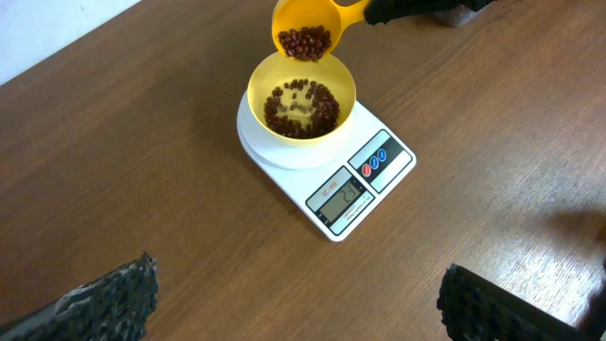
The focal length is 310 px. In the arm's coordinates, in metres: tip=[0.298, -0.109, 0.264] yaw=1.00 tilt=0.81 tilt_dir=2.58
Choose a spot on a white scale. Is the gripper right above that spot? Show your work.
White scale: pixel (337, 178)
Going straight down, the gripper lands at: (305, 284)
Error right in the picture: about 0.039 m
Error up in the picture: about 0.121 m
Picture right, in the arm's axes = (cos(yaw), sin(yaw)) = (cos(1.00), sin(1.00)) = (0.540, 0.841)
Picture up, in the arm's axes = (-sin(yaw), cos(yaw)) = (-0.841, 0.540)
Move = error right * picture right + error up * picture up = 0.039 * (0.540, 0.841) + 0.121 * (-0.841, 0.540) = (-0.081, 0.098) m
Target = tip + move = (0.298, -0.109) + (-0.081, 0.098) = (0.217, -0.011) m
Length of the move = sqrt((-0.081)^2 + 0.098^2) = 0.127 m
Lined up (within 0.02 m)? 0.127 >= 0.02, so no
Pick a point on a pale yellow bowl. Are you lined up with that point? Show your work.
Pale yellow bowl: pixel (278, 70)
Going straight down, the gripper lands at: (305, 284)
Error right in the picture: about -0.033 m
Error up in the picture: about 0.244 m
Picture right, in the arm's axes = (cos(yaw), sin(yaw)) = (cos(1.00), sin(1.00)) = (0.540, 0.841)
Picture up, in the arm's axes = (-sin(yaw), cos(yaw)) = (-0.841, 0.540)
Move = error right * picture right + error up * picture up = -0.033 * (0.540, 0.841) + 0.244 * (-0.841, 0.540) = (-0.223, 0.104) m
Target = tip + move = (0.298, -0.109) + (-0.223, 0.104) = (0.075, -0.005) m
Length of the move = sqrt((-0.223)^2 + 0.104^2) = 0.246 m
Lined up (within 0.02 m)? 0.246 >= 0.02, so no
